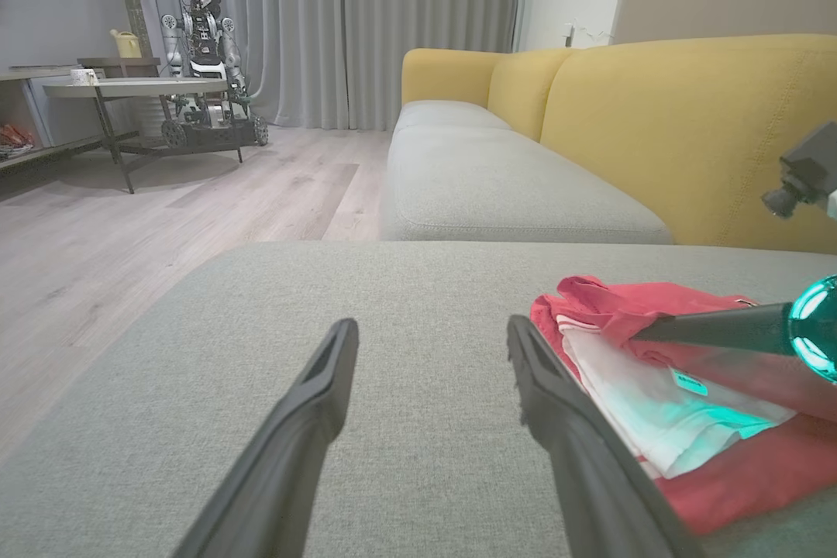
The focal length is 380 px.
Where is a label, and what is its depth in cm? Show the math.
Position in the image: (687, 382)
Edge pixels: (672, 376), (708, 392)
Apparent size = sqrt((708 - 672)^2 + (392 - 376)^2) = 39 px
Actual size ≈ 2.4 cm
Depth = focal length * actual size / apparent size = 380 * 2.4 / 39 = 23.4 cm
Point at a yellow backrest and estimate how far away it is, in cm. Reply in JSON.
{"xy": [676, 115], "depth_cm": 77.3}
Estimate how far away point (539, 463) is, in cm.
22.5
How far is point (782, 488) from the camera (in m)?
0.208
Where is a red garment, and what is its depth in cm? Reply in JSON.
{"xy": [807, 454], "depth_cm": 22.1}
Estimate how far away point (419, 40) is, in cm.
322.0
